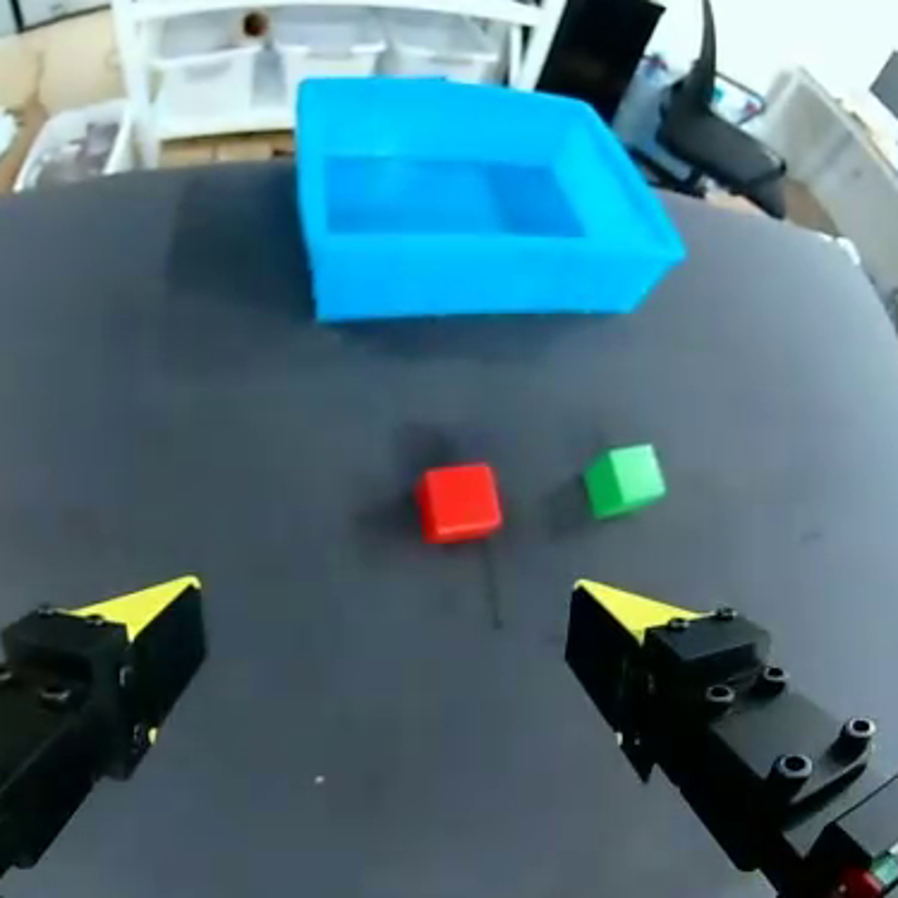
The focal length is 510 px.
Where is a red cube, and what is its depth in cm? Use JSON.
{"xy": [456, 501], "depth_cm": 22.4}
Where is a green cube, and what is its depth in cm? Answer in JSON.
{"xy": [628, 477], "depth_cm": 24.1}
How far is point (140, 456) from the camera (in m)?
0.237
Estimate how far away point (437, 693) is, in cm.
21.0
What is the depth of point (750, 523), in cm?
27.1
